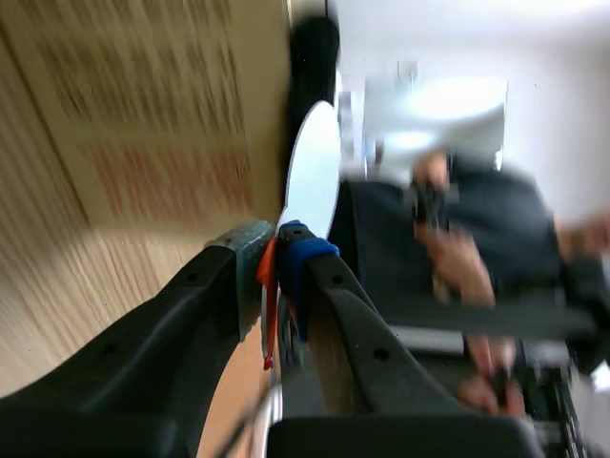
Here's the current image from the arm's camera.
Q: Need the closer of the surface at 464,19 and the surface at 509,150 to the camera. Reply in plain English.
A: The nearer to the camera, of the surface at 464,19 and the surface at 509,150, is the surface at 464,19.
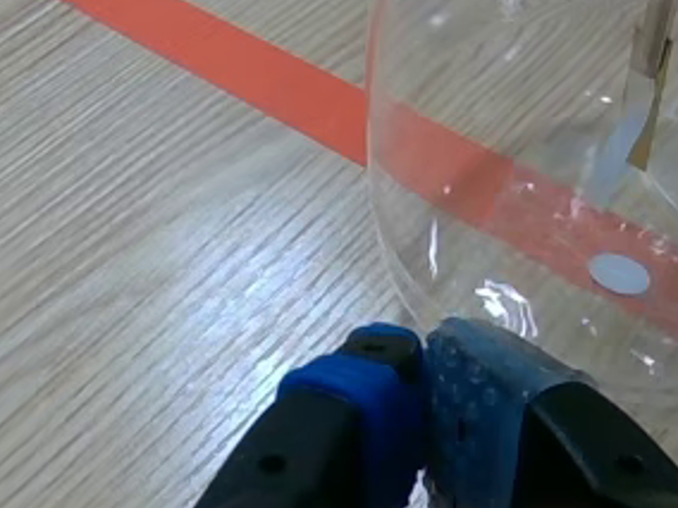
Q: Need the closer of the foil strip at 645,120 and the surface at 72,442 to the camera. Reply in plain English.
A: The nearer to the camera, of the foil strip at 645,120 and the surface at 72,442, is the surface at 72,442.
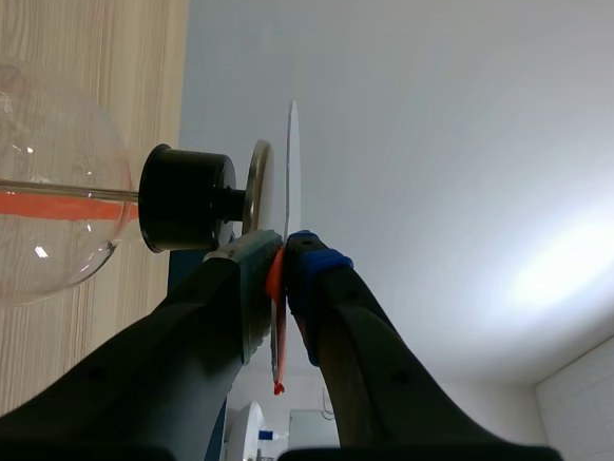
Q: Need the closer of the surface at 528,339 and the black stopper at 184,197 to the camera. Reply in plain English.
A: The nearer to the camera, of the surface at 528,339 and the black stopper at 184,197, is the black stopper at 184,197.
